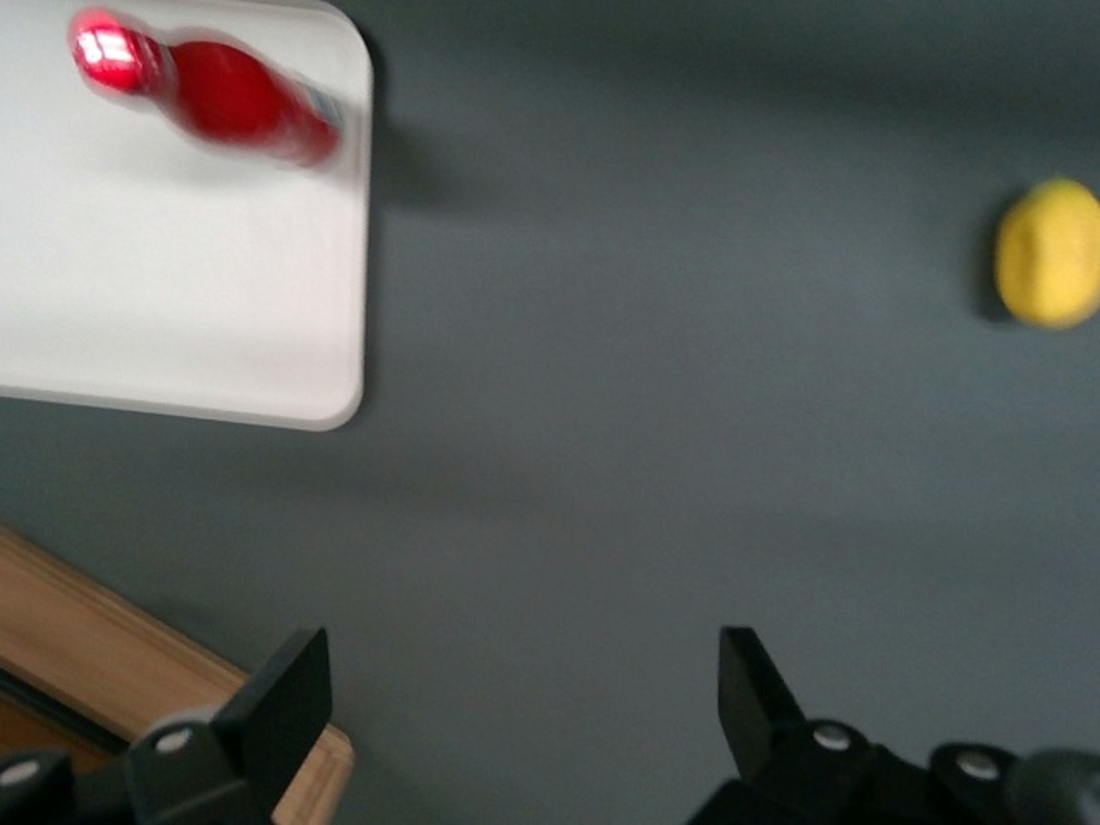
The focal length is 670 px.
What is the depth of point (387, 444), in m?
0.475
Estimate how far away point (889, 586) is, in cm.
50.4
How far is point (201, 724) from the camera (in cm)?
10.0
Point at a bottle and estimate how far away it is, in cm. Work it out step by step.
Position in the image: (215, 90)
Opposite edges: (183, 127), (225, 43)
Apparent span = sqrt((225 - 183)**2 + (127 - 43)**2) = 94 px
Physical span ~ 4.3 cm
Distance = focal length * physical span / apparent span = 670 * 4.3 / 94 = 30.6 cm
